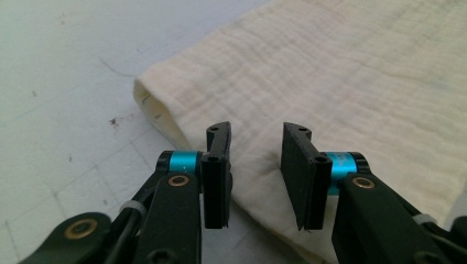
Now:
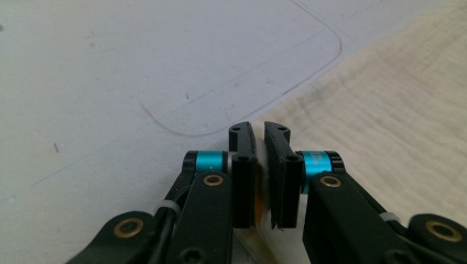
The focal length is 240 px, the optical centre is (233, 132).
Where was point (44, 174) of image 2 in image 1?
[25, 110]
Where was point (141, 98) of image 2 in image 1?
[100, 55]
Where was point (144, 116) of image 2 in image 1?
[102, 66]
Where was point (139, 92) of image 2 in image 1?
[99, 51]
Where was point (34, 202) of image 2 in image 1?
[18, 128]
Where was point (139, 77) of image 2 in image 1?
[99, 41]
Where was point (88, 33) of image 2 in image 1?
[59, 14]
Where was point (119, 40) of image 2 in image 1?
[84, 16]
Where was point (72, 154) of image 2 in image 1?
[46, 96]
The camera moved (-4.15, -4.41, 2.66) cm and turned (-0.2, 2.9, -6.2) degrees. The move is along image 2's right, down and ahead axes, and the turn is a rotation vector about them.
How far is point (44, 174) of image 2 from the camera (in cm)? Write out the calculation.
Match in image 1: (25, 110)
Lens distortion: small
With the camera's turn undone = (25, 110) rotated by (0.2, -2.9, 6.2) degrees = (7, 84)
Parallax in y = 84 − 174 = -90 px
Pixels from centre = 84 − 132 = -48 px
Depth = (focal length × move down − pixels from centre × move ahead) / parallax = (240 × (-4.41) − (-48) × 2.66) / (-90) = (-1058.4 − (-127.68)) / (-90) = -930.72 / (-90) = 10.3 cm
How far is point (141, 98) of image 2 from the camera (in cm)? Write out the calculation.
Match in image 1: (100, 55)
Lens distortion: small
With the camera's turn undone = (100, 55) rotated by (0.2, -2.9, 6.2) degrees = (93, 37)
Parallax in y = 37 − 98 = -61 px
Pixels from centre = 37 − 132 = -95 px
Depth = (focal length × move down − pixels from centre × move ahead) / parallax = (240 × (-4.41) − (-95) × 2.66) / (-61) = (-1058.4 − (-252.7)) / (-61) = -805.7 / (-61) = 13.2 cm
